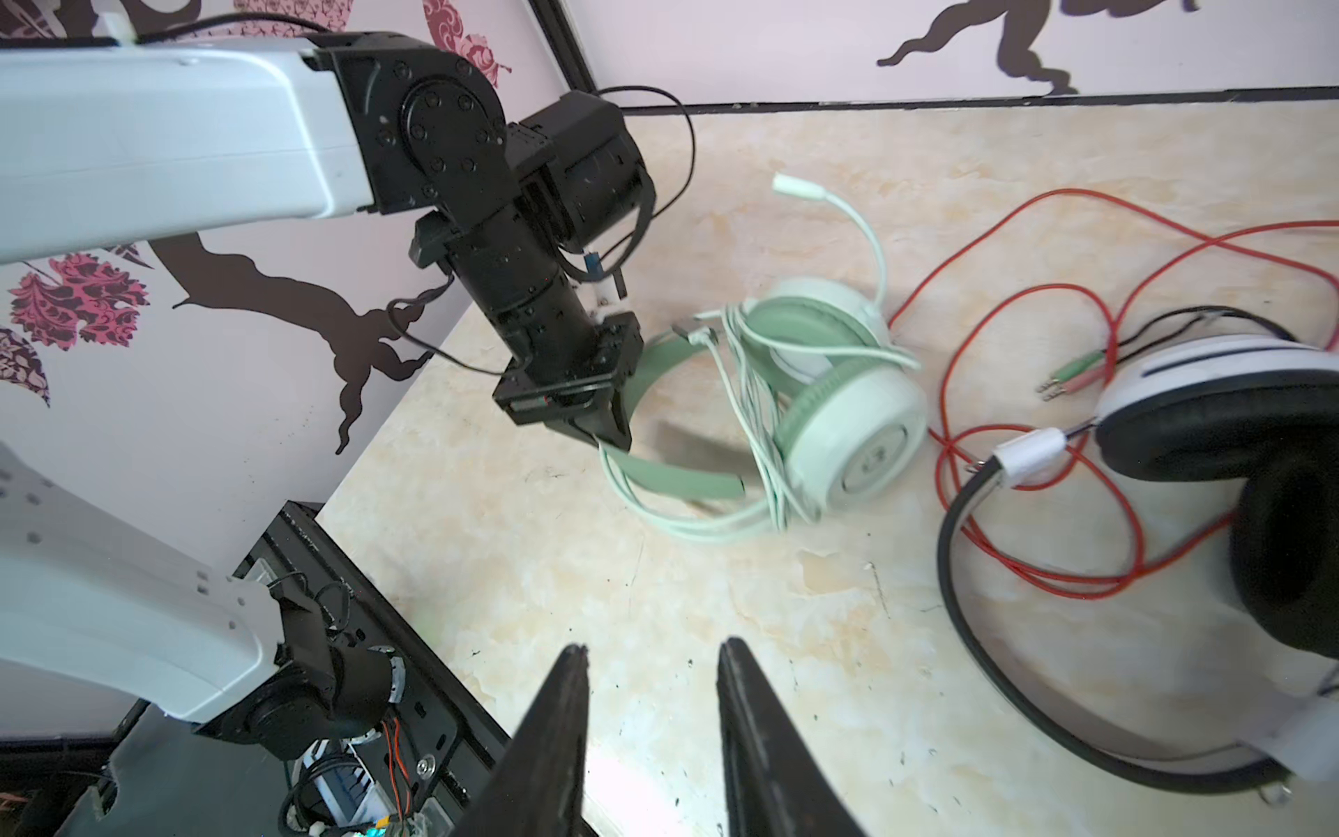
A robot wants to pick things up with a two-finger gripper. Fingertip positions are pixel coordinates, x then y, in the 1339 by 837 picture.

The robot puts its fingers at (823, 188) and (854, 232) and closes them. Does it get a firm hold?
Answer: Yes

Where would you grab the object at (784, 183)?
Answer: [[780, 229], [862, 192]]

